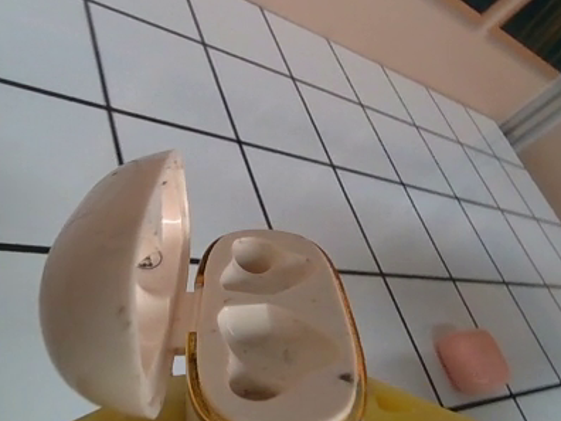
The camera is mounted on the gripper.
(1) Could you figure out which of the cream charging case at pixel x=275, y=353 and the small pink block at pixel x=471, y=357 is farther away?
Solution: small pink block
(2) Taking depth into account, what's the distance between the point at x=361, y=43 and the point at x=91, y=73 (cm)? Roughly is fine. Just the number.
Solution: 39
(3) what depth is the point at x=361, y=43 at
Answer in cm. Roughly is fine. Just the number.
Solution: 65
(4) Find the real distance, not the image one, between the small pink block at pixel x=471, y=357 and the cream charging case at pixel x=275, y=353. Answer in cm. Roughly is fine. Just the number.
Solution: 35
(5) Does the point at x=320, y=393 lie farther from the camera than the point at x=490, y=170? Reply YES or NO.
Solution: NO
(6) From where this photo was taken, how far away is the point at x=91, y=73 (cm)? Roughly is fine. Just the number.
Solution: 33
